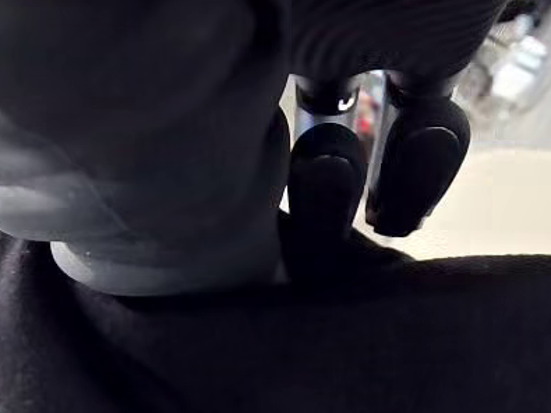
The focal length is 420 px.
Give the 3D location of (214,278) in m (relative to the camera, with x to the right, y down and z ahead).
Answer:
(-0.012, 0.014, 0.081)

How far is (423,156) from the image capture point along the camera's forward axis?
96 millimetres

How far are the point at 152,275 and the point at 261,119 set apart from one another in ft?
0.126

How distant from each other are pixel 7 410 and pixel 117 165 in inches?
2.00

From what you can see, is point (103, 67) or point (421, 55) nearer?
point (103, 67)

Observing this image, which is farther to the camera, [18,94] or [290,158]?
[290,158]

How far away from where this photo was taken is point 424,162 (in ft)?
0.319

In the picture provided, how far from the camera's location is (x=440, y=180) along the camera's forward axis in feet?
0.334

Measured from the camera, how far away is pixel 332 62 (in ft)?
0.222

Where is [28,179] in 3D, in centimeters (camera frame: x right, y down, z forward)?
(-3.2, -0.3, 5.8)

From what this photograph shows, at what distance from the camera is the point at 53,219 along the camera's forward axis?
6.5 cm

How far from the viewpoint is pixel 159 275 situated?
0.262 feet

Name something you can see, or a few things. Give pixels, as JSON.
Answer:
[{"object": "black garment", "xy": [426, 391]}]

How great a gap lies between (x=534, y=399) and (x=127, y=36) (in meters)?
0.084

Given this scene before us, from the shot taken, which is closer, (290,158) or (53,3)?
(53,3)

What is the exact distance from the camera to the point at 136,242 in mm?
75

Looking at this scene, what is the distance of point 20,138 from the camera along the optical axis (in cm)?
5.2

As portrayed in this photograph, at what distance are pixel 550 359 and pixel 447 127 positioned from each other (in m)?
0.051
